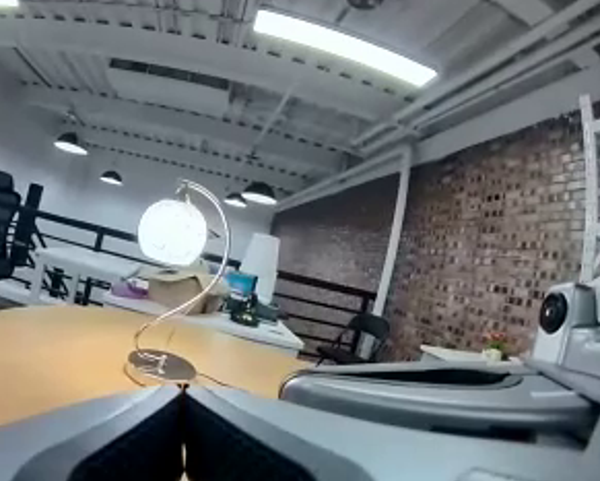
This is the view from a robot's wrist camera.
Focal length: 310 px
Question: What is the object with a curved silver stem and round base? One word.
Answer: Lamp

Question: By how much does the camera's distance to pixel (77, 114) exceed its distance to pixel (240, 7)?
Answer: 1.51m

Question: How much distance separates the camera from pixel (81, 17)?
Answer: 2.13m

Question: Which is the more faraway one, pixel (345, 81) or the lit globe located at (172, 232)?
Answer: pixel (345, 81)

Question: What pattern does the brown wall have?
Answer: Bricks in mixed light and dark shades

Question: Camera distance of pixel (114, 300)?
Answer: 0.99m

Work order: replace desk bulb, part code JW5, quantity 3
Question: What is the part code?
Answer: The part code is JW5.

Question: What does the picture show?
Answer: A tilted view of a workshop-like office with a glowing lamp on a wooden table, desks behind it, and grey gripper parts in the foreground.

